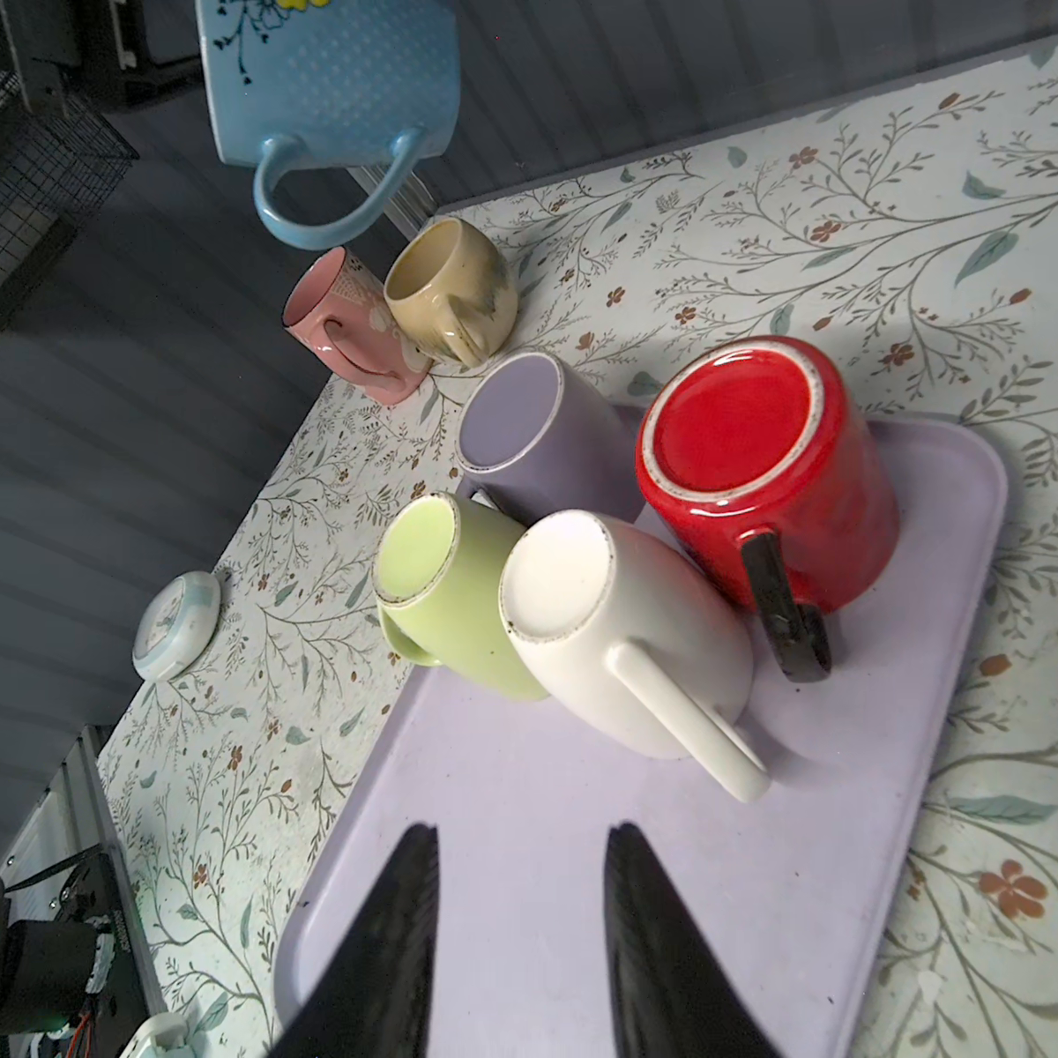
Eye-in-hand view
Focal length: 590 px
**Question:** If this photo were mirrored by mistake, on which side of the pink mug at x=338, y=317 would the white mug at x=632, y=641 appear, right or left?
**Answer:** Left

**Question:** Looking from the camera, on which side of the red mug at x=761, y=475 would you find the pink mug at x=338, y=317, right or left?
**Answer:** Left

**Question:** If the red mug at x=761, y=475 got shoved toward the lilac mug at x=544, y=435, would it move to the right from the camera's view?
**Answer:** No

